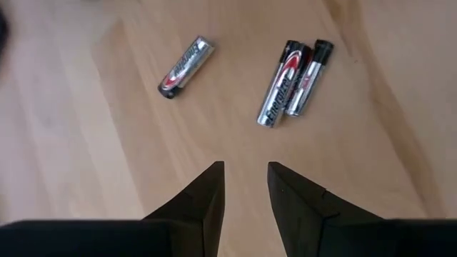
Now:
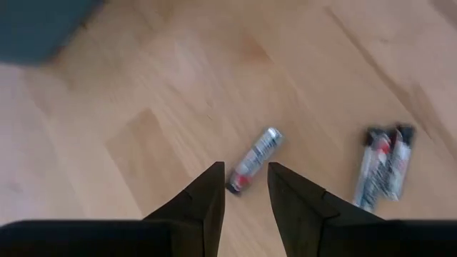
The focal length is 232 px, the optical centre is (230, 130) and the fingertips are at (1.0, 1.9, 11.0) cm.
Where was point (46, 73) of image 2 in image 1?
out of view
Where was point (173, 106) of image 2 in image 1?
[137, 17]
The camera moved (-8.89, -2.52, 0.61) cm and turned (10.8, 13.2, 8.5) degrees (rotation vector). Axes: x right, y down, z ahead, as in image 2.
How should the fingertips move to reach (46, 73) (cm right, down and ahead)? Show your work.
Same point in image 1: out of view, so can't triangulate
Depth ≈ 20.8 cm
Right of the camera ≈ -16.8 cm
Down from the camera ≈ -5.2 cm
From the fingertips = (right, down, depth) - fingertips = (-16.8, -5.2, 20.8) - (1.0, 1.9, 11.0) = (-17.8, -7.1, 9.8) cm
Is that point where the fingertips would close? no
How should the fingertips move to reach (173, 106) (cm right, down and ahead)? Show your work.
Same point in image 1: (137, 17)
Lens distortion: small
With the camera's turn undone = (137, 17) rotated by (-10.8, -13.2, -8.5) degrees = (63, 75)
Disparity in x = 63 - 173 = -110 px
Pixels from centre = 63 - 230 = -167 px
Depth = (focal length * move right - pixels from centre * move ahead) / disparity = (232 * (-8.89) - (-167) * 0.61) / (-110) = (-2062.48 - (-101.87)) / (-110) = -1960.61 / (-110) = 17.8 cm
Right of the camera = (x - centre x) * depth / focal length = (173 - 230) * 17.8 / 232 = -4.4 cm
Down from the camera = (y - centre y) * depth / focal length = (106 - 130) * 17.8 / 232 = -1.8 cm
From the fingertips = (right, down, depth) - fingertips = (-4.4, -1.8, 17.8) - (1.0, 1.9, 11.0) = (-5.4, -3.7, 6.8) cm
Is that point where the fingertips would close? no
